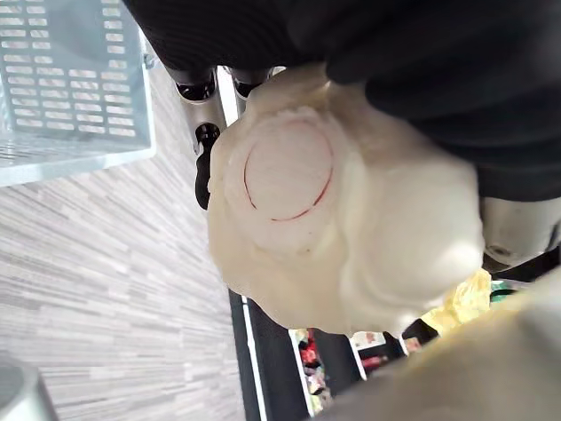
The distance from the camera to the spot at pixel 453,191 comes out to 0.07 m.
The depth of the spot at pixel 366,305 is 0.08 m.
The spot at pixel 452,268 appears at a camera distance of 0.07 m.
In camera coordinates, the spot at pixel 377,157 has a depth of 0.07 m.
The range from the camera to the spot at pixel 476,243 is 0.07 m.
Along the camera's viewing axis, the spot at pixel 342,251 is 0.08 m out.
